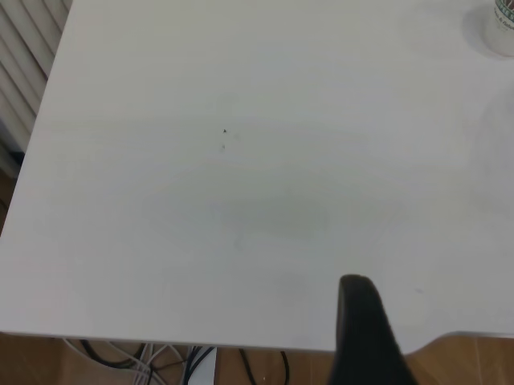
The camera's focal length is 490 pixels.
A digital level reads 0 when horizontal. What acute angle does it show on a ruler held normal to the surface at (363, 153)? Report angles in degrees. 90
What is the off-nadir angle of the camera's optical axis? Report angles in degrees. 25
